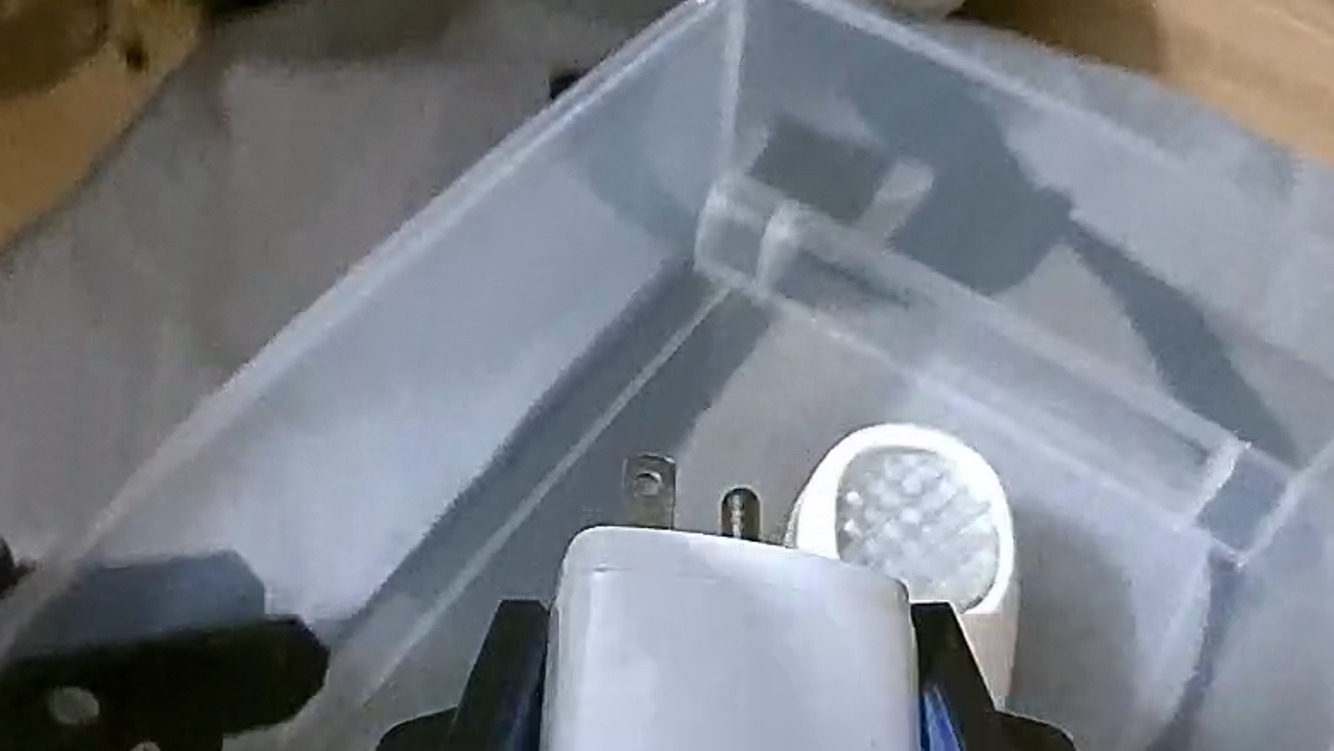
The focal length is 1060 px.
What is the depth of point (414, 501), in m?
0.203
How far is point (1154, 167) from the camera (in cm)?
18.3
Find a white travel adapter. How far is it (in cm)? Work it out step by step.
Position in the image: (729, 693)
Edge pixels: (544, 714), (918, 714)
Apparent span = 918 - 544 = 374 px
True span: about 3.6 cm
Depth = focal length * true span / apparent span = 1060 * 3.6 / 374 = 10.2 cm
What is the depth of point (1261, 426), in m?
0.205
